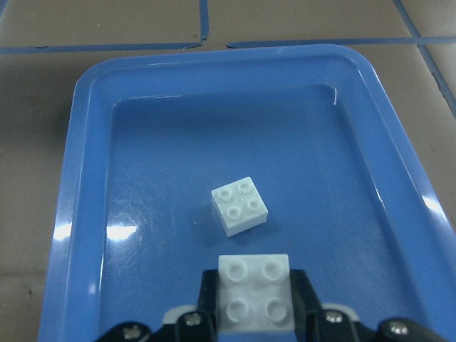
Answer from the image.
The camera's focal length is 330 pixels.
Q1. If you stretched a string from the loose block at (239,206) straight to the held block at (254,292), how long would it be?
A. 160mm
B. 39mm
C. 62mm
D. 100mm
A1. D

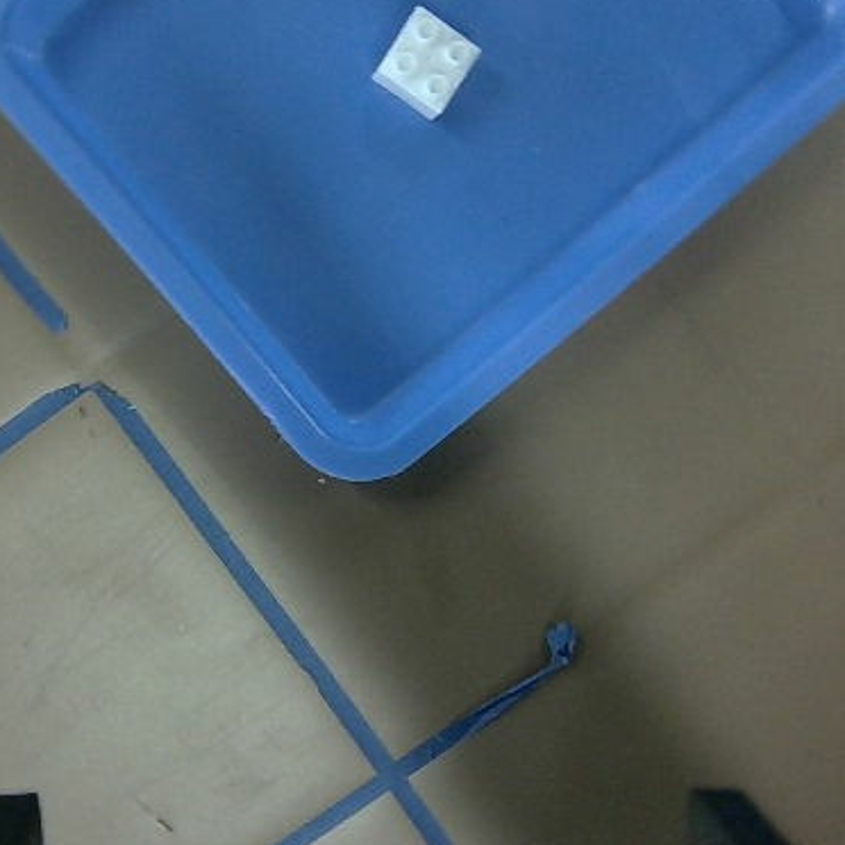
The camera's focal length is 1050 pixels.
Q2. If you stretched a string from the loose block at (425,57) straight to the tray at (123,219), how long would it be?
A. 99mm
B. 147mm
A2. B

